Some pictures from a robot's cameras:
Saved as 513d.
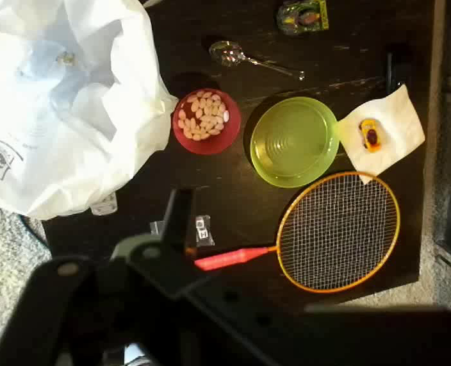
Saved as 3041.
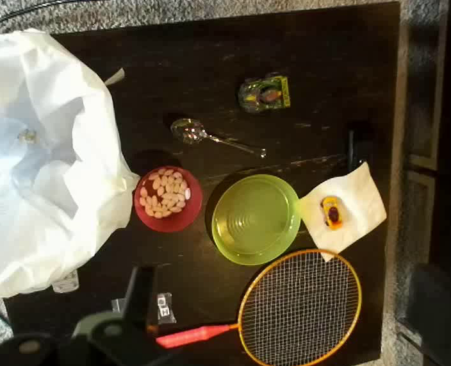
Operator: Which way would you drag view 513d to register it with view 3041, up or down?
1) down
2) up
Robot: 1) down
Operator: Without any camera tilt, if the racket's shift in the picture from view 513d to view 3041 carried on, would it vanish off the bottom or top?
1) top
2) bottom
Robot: 2) bottom
